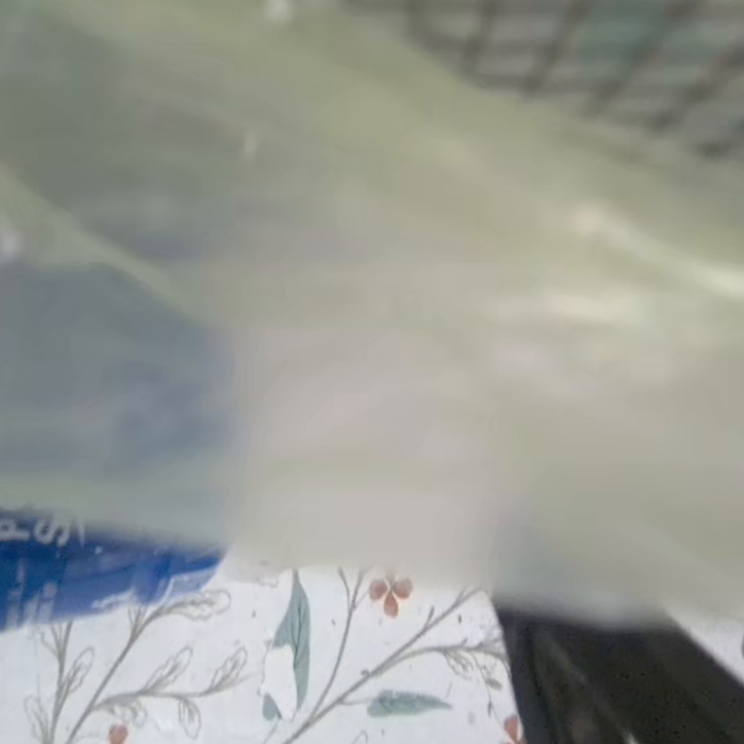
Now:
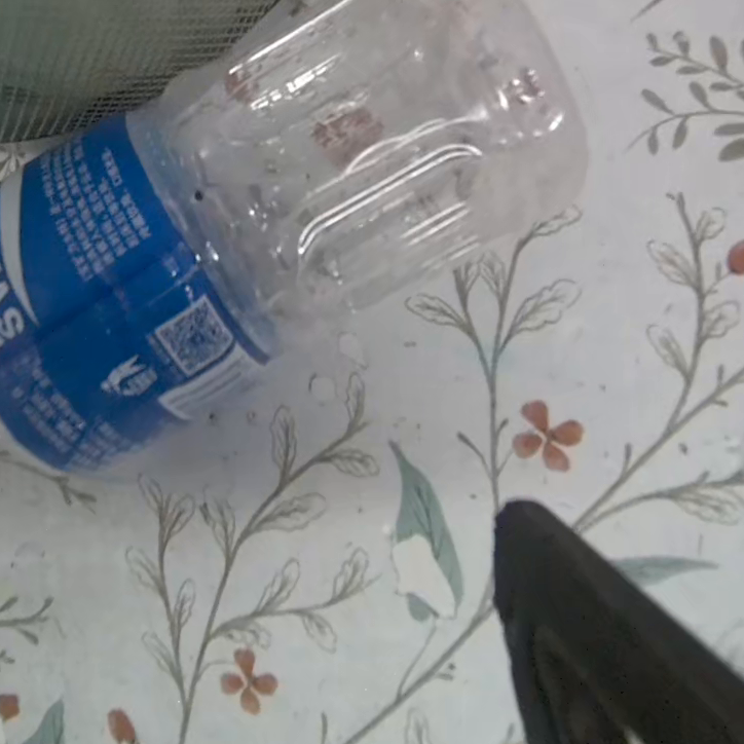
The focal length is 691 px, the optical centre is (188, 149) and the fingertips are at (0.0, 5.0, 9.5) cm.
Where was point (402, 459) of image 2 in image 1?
[295, 581]
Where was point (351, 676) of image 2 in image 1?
out of view
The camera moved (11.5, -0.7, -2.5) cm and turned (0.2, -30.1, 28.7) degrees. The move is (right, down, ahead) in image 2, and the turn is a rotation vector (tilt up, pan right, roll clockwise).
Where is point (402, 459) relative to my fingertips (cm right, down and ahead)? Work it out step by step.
Same point in image 1: (295, 581)
Lens distortion: small
Corrected for the turn = (295, 581) rotated by (-0.2, 30.1, -28.7) degrees = (1044, 494)
Disparity in x = 1044 - 402 = 642 px
Pixels from centre = 1044 - 188 = 856 px
Depth = (focal length * move right - pixels from centre * move ahead) / disparity = (691 * 11.5 - 856 * (-2.5)) / 642 = (7946.5 - (-2140)) / 642 = 10086.5 / 642 = 15.7 cm
Right of the camera ~ 4.9 cm
Down from the camera ~ 6.6 cm
From the fingertips = (right, down, depth) - fingertips = (4.9, 6.6, 15.7) - (0.0, 5.0, 9.5) = (4.9, 1.6, 6.2) cm
Is that point where the fingertips would close? no
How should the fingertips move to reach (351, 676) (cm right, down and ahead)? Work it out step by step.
Same point in image 1: out of view, so can't triangulate
Depth ~ 15.5 cm
Right of the camera ~ 3.7 cm
Down from the camera ~ 11.1 cm
From the fingertips = (right, down, depth) - fingertips = (3.7, 11.1, 15.5) - (0.0, 5.0, 9.5) = (3.7, 6.1, 6.0) cm
Is that point where the fingertips would close? no
